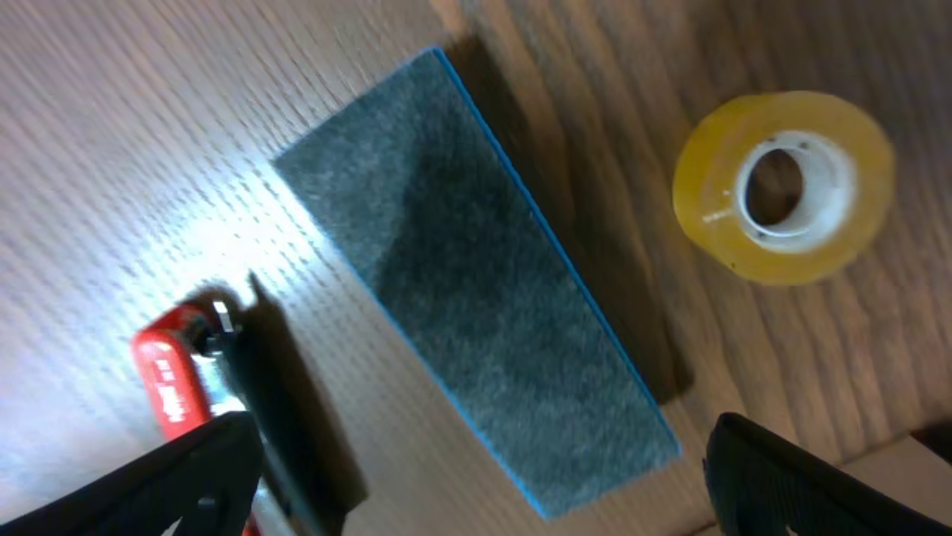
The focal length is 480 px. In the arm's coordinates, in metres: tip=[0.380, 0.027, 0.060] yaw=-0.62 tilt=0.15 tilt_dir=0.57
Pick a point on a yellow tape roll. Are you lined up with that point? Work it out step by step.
Yellow tape roll: at (784, 186)
Going straight down, the gripper lands at: (467, 335)
Error right in the picture: about 0.102 m
Error up in the picture: about 0.040 m
Picture right, in the arm's axes = (cos(yaw), sin(yaw)) = (cos(-0.62), sin(-0.62)) = (0.814, -0.581)
Picture up, in the arm's axes = (-sin(yaw), cos(yaw)) = (0.581, 0.814)
Move = error right * picture right + error up * picture up = 0.102 * (0.814, -0.581) + 0.040 * (0.581, 0.814) = (0.106, -0.027) m
New position = tip + move = (0.380, 0.027) + (0.106, -0.027) = (0.486, 0.000) m
Distance to move = sqrt(0.106^2 + (-0.027)^2) = 0.109 m
Lined up (within 0.02 m)? 0.109 >= 0.02, so no
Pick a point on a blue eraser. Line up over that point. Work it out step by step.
Blue eraser: at (476, 283)
Going straight down, the gripper lands at: (467, 335)
Error right in the picture: about 0.003 m
Error up in the picture: about 0.015 m
Picture right, in the arm's axes = (cos(yaw), sin(yaw)) = (cos(-0.62), sin(-0.62)) = (0.814, -0.581)
Picture up, in the arm's axes = (-sin(yaw), cos(yaw)) = (0.581, 0.814)
Move = error right * picture right + error up * picture up = 0.003 * (0.814, -0.581) + 0.015 * (0.581, 0.814) = (0.011, 0.010) m
New position = tip + move = (0.380, 0.027) + (0.011, 0.010) = (0.391, 0.037) m
Distance to move = sqrt(0.011^2 + 0.010^2) = 0.015 m
Lined up already (within 0.02 m)? 0.015 < 0.02, so yes
